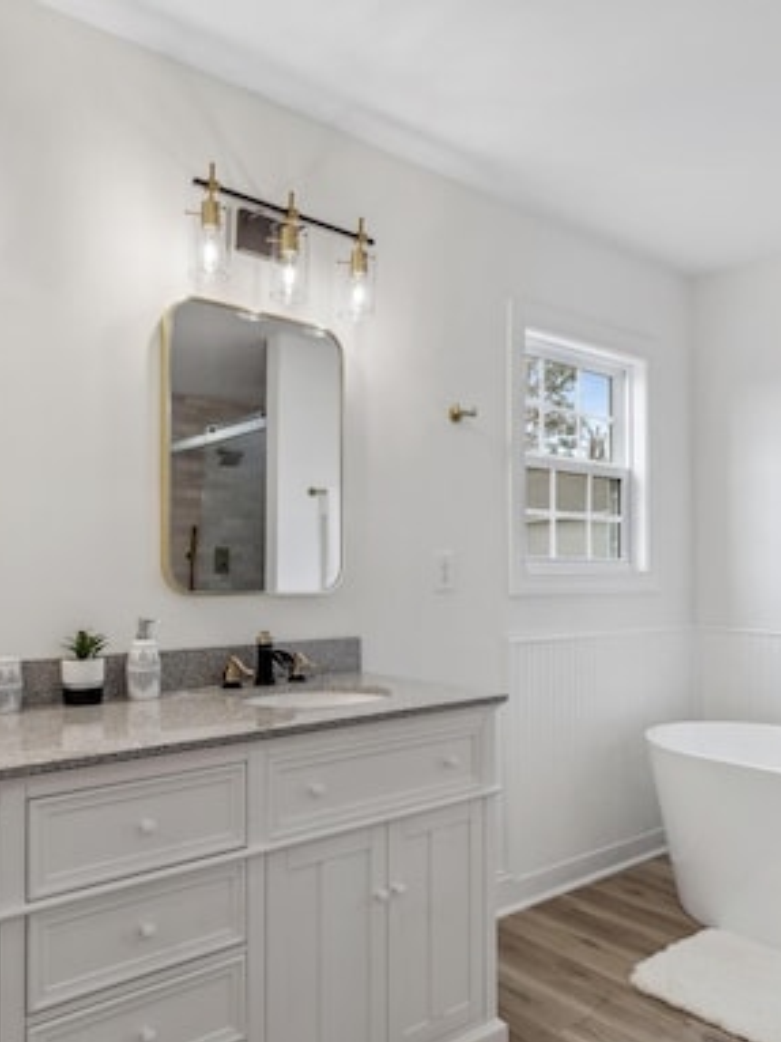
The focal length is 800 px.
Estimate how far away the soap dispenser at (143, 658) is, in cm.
192.3
